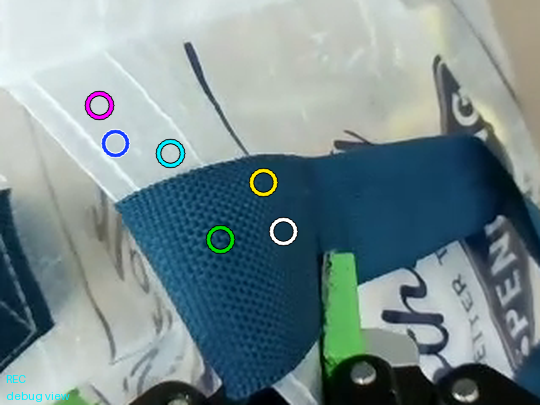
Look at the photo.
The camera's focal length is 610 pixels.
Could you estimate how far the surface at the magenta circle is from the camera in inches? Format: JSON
{"value_in": 4.2}
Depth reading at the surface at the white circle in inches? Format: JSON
{"value_in": 4.2}
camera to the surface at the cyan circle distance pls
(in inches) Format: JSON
{"value_in": 4.3}
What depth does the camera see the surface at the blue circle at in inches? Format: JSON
{"value_in": 4.1}
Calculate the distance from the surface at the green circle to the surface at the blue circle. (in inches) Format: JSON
{"value_in": 1.0}
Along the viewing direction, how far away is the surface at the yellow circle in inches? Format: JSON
{"value_in": 4.1}
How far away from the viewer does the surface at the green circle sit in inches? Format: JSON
{"value_in": 3.8}
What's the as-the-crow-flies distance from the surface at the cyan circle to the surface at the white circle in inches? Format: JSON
{"value_in": 1.0}
